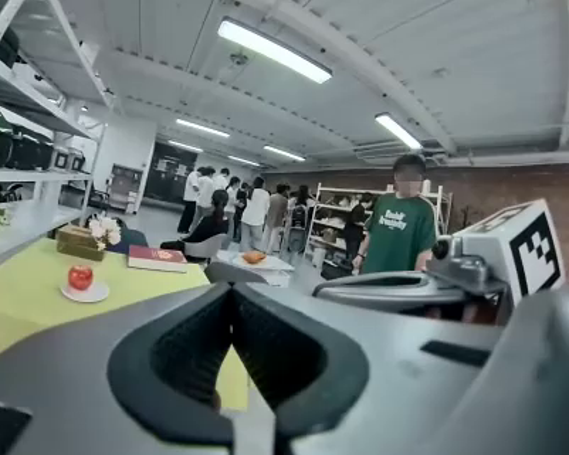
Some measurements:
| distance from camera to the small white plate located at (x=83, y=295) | 0.5 metres |
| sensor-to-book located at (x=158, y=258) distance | 0.9 metres |
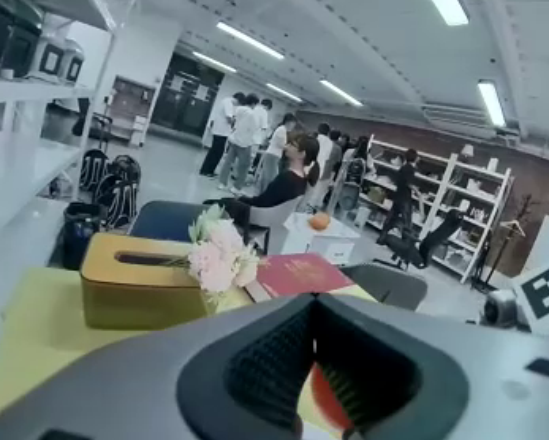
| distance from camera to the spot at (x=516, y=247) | 2.7 metres |
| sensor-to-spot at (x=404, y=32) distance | 2.0 metres |
